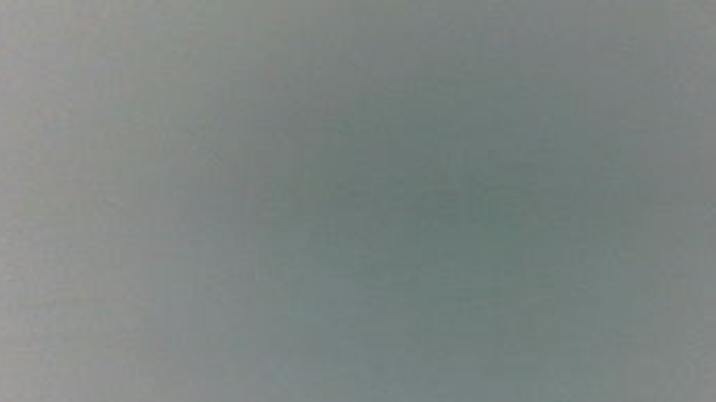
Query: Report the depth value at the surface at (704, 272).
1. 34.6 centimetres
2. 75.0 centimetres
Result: 1
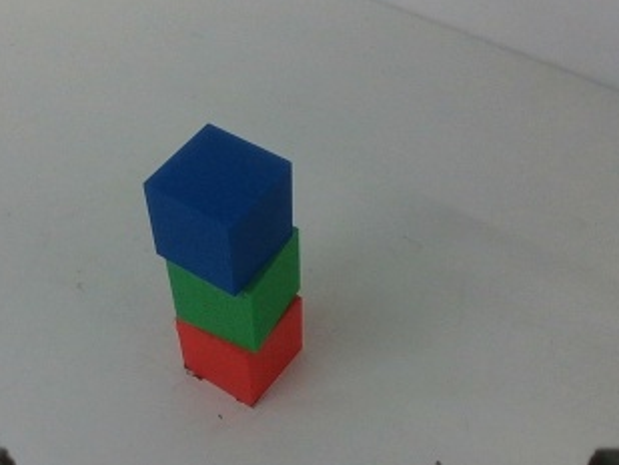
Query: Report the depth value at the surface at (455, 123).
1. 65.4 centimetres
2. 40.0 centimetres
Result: 1
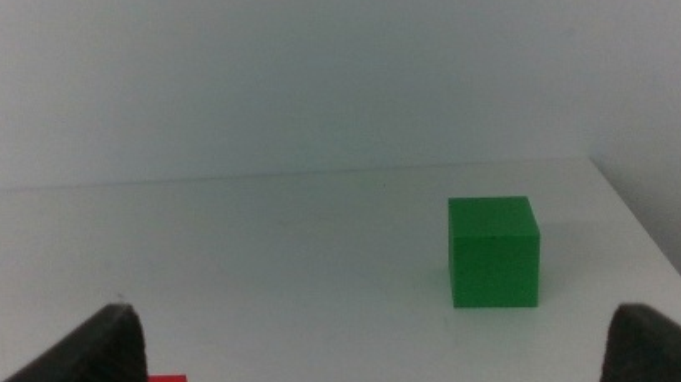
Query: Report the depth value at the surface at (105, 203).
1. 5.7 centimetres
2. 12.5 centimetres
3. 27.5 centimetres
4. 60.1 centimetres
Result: 4
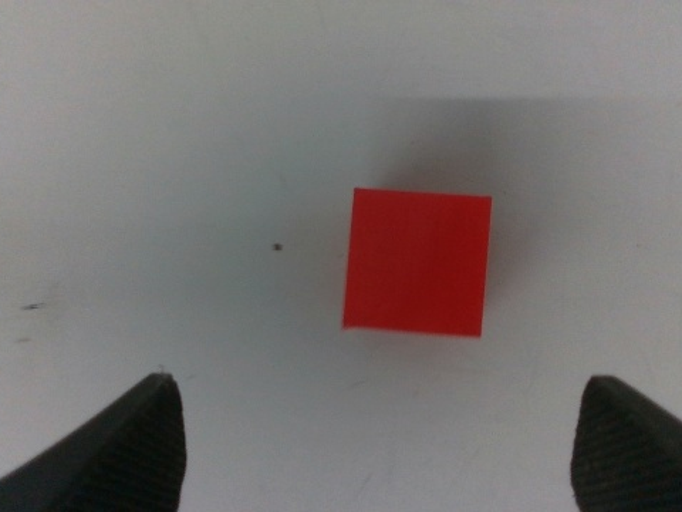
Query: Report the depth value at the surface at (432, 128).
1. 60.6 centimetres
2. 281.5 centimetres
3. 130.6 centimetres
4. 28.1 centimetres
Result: 4
